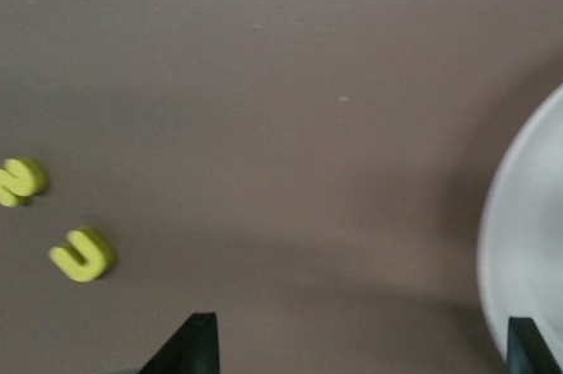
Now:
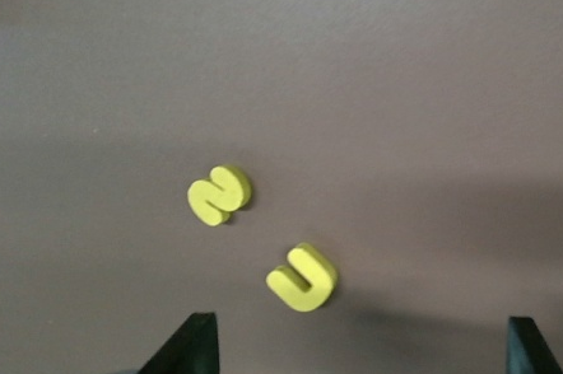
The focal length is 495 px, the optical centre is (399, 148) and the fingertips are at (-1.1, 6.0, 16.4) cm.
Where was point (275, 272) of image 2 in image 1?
[57, 248]
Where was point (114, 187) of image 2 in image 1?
out of view
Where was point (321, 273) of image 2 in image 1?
[96, 252]
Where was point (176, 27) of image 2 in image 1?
out of view
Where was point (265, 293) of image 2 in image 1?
[48, 265]
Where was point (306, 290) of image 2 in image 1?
[83, 265]
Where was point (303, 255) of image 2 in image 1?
[81, 236]
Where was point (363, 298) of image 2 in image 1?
[133, 273]
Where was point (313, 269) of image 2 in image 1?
[90, 248]
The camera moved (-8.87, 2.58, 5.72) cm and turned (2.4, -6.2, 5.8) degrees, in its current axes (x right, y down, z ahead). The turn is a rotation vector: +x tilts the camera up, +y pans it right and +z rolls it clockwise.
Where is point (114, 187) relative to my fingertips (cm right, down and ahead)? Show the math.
Match in image 1: out of view, so can't triangulate
Depth ≈ 22.0 cm
Right of the camera = (x - centre x) · depth / focal length = (114 - 399) · 22.0 / 495 = -12.7 cm
Down from the camera = (y - centre y) · depth / focal length = (187 - 148) · 22.0 / 495 = 1.7 cm
From the fingertips = (right, down, depth) - fingertips = (-12.7, 1.7, 22.0) - (-1.1, 6.0, 16.4) = (-11.6, -4.3, 5.6) cm
Is that point where the fingertips would close? no
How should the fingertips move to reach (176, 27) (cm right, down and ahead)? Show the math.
Match in image 1: out of view, so can't triangulate
Depth ≈ 20.6 cm
Right of the camera = (x - centre x) · depth / focal length = (176 - 399) · 20.6 / 495 = -9.3 cm
Down from the camera = (y - centre y) · depth / focal length = (27 - 148) · 20.6 / 495 = -5.0 cm
From the fingertips = (right, down, depth) - fingertips = (-9.3, -5.0, 20.6) - (-1.1, 6.0, 16.4) = (-8.2, -11.0, 4.2) cm
Is that point where the fingertips would close? no
